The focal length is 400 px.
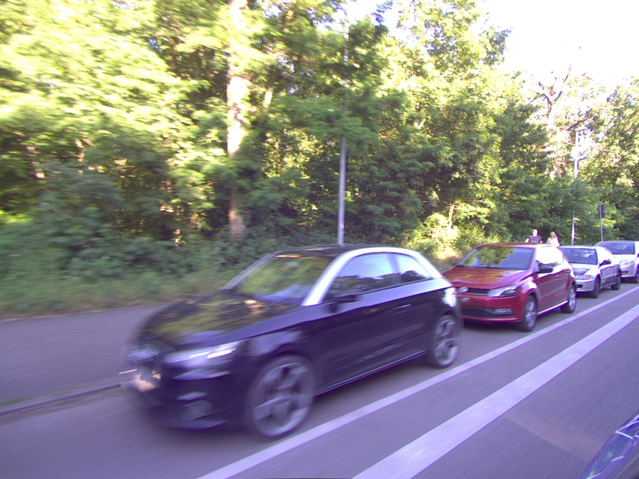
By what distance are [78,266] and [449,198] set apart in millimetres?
17995

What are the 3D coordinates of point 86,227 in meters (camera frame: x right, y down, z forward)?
(-5.11, -0.25, 8.57)

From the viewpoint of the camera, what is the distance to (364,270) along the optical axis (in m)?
4.41

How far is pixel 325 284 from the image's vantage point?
4.98 m

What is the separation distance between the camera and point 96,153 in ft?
28.4

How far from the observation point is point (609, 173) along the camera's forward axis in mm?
46047

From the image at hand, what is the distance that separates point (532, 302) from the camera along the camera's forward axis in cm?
651

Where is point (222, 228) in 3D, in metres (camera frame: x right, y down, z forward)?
(-2.72, -0.30, 11.06)

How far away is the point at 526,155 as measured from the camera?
2506 cm

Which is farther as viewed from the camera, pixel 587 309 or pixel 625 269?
pixel 625 269

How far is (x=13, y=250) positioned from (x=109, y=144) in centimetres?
271

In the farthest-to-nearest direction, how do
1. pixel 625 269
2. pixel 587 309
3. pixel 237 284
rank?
pixel 625 269 → pixel 587 309 → pixel 237 284

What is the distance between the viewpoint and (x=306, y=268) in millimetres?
3823

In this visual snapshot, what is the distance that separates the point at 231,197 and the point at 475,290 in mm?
6660

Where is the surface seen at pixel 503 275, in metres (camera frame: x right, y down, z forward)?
(3.03, 0.56, 6.64)

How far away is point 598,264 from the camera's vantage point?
35.6ft

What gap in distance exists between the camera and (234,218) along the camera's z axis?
10.6 metres

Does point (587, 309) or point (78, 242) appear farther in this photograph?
point (587, 309)

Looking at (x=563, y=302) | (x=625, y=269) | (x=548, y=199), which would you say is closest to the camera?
(x=563, y=302)

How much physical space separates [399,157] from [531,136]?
14799mm

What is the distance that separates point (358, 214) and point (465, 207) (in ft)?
18.6

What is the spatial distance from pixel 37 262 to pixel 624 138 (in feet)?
191

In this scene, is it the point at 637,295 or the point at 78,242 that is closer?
the point at 78,242
